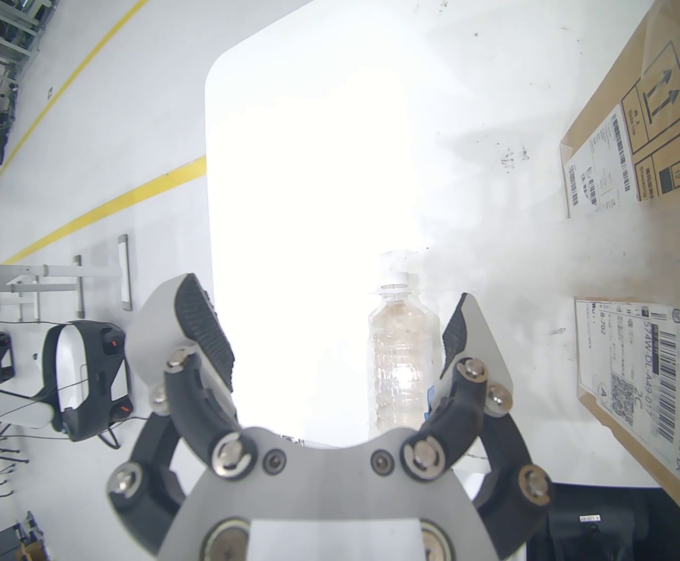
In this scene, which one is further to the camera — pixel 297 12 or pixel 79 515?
pixel 79 515

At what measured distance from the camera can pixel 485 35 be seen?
23.5cm

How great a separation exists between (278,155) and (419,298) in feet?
0.863

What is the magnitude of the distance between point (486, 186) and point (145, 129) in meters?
1.945

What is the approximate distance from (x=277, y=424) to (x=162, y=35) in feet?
7.254

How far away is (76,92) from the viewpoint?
1.904 meters

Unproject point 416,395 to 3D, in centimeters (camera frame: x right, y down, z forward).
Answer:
(9.4, 12.4, 27.6)

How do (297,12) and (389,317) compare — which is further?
(297,12)

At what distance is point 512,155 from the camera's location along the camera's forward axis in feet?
0.762

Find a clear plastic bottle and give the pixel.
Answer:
[400, 360]

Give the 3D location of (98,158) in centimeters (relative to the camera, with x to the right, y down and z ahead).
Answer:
(-166.7, -89.2, 170.2)

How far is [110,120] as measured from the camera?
1.638 metres

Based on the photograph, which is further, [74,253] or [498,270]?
[74,253]

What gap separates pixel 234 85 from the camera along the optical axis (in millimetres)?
373

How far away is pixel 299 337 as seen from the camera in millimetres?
335

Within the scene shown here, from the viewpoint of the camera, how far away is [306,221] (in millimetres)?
327

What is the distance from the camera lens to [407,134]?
0.272 meters

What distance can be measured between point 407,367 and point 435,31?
36.7 centimetres
